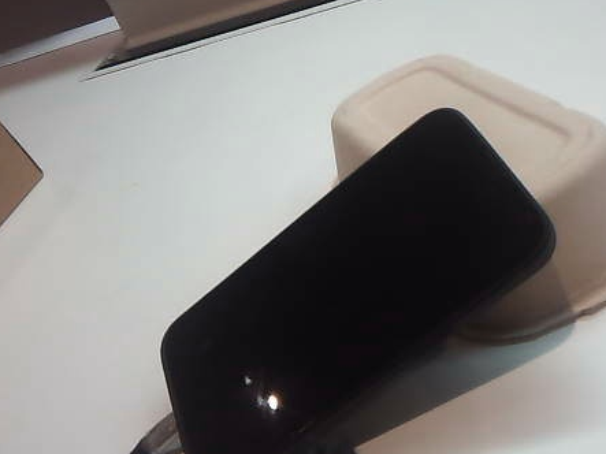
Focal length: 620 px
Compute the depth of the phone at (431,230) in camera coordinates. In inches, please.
Estimated at 9.0 inches.
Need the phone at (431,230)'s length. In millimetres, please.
I'd put the phone at (431,230) at 161 millimetres.
